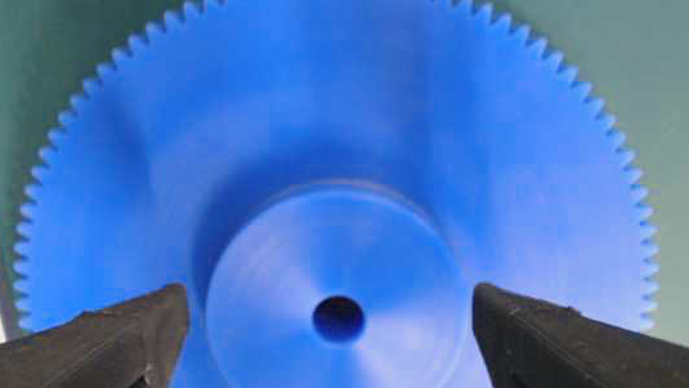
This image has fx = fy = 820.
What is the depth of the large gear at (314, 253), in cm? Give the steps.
Real size ≈ 15.9 cm
Opposite edges: (21, 258), (654, 248)
Size in the image = √((654 − 21)² + (258 − 248)²) = 633 px
Distance from the camera = focal length × real size ÷ size in the image = 820 × 15.9 ÷ 633 = 20.6 cm
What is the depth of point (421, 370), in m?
0.203
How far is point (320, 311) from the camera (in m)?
0.205
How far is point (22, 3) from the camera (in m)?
0.198
